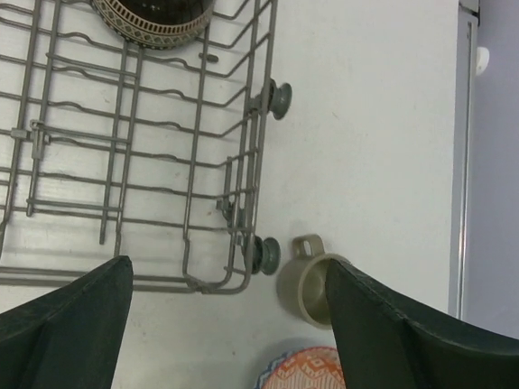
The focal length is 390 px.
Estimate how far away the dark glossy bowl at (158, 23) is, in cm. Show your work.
Actual span ≈ 8.2 cm
Edge pixels: (107, 24), (207, 24)
Span in the image = 207 - 107 = 100 px
Distance from the camera = focal length · actual span / span in the image = 390 · 8.2 / 100 = 32.0 cm
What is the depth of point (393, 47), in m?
0.453
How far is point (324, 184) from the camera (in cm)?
41.0
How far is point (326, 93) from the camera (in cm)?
41.5
